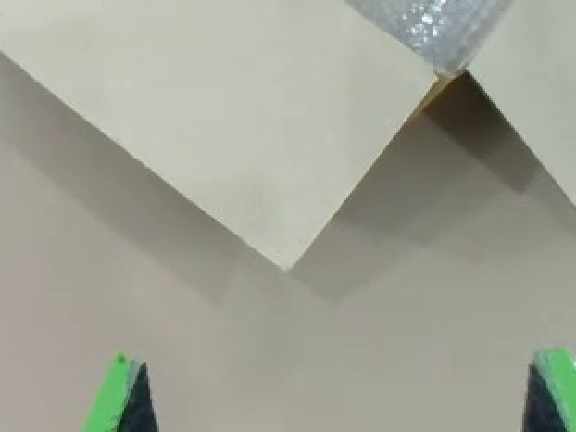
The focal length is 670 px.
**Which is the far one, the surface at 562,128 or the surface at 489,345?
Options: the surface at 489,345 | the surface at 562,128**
the surface at 489,345

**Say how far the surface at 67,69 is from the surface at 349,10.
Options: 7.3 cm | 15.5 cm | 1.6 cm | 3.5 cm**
15.5 cm

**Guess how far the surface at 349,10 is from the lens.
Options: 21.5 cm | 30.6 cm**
30.6 cm

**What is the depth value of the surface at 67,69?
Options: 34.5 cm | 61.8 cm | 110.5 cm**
34.5 cm

